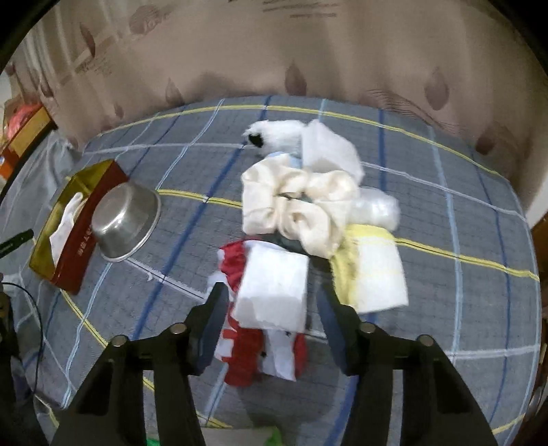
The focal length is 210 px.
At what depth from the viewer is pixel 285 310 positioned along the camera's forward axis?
14.2 cm

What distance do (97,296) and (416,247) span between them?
0.389m

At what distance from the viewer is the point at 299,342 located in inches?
5.47

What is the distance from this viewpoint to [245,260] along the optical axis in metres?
0.165

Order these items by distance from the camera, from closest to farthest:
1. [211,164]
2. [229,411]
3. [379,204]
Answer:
[229,411] < [379,204] < [211,164]

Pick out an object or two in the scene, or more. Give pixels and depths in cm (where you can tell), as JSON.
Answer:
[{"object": "red-and-white cloth", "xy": [246, 356], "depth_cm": 12.9}, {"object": "cream scrunchie", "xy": [294, 209], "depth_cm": 15.3}, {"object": "yellow-white cloth", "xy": [373, 274], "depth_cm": 15.1}, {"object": "white folded cloth", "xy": [274, 284], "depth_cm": 15.0}, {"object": "box", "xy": [74, 240]}]

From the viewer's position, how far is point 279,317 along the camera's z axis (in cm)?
14.0

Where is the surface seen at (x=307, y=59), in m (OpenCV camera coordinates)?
(0.059, -0.297, 0.269)

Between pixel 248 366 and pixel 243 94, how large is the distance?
0.449 meters

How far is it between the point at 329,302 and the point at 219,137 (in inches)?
12.68

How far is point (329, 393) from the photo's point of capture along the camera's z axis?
12.9 centimetres

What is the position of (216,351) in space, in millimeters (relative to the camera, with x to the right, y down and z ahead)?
(-44, 93, 144)

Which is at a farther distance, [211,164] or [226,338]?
[211,164]

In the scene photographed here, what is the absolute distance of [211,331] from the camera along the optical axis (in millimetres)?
83

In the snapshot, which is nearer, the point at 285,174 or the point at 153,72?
the point at 285,174

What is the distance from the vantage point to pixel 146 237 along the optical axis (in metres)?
0.234

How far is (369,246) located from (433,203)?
0.483ft

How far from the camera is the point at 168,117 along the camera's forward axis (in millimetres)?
406
